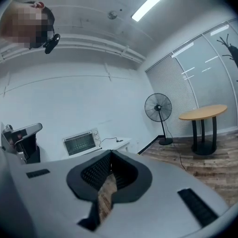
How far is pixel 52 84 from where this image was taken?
0.880m

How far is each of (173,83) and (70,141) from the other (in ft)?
8.258

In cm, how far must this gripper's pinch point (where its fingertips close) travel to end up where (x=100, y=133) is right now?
121.8

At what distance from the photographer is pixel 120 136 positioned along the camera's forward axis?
58.44 inches

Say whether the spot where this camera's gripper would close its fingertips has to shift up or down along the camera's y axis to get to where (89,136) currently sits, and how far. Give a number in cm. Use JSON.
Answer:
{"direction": "down", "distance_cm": 14.2}

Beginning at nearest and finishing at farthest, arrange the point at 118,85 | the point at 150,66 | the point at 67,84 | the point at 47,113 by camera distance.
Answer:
the point at 47,113, the point at 67,84, the point at 118,85, the point at 150,66

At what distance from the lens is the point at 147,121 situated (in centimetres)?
206.2

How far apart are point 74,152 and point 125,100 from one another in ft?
4.906

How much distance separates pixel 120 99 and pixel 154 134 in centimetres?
157.9

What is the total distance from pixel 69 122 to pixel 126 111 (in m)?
1.214

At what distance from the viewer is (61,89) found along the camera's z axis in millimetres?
965

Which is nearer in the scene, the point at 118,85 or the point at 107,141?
the point at 107,141

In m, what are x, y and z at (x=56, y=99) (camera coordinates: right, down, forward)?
(-1.050, -0.326, 0.915)

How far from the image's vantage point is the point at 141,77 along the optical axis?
2.238 meters

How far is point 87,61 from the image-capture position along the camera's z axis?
1339 mm

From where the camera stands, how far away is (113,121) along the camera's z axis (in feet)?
4.724

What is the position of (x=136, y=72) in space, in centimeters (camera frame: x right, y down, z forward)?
(65.3, -167.2, 223.2)

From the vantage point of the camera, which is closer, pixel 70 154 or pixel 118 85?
pixel 70 154

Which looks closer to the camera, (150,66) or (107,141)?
(107,141)

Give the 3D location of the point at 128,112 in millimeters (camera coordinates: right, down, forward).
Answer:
(232, -152, 1698)

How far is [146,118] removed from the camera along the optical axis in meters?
2.044

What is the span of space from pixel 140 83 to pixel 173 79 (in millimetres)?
1028

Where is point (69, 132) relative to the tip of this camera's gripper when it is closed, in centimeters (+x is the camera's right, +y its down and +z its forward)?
(-78.2, 17.2, 86.9)

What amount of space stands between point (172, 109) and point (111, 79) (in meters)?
1.858

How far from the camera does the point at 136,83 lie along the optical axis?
2.086 meters

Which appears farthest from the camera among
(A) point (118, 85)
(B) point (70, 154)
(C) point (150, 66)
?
(C) point (150, 66)

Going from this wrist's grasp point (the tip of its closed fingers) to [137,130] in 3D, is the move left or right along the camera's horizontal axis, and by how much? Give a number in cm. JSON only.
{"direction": "right", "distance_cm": 50.1}
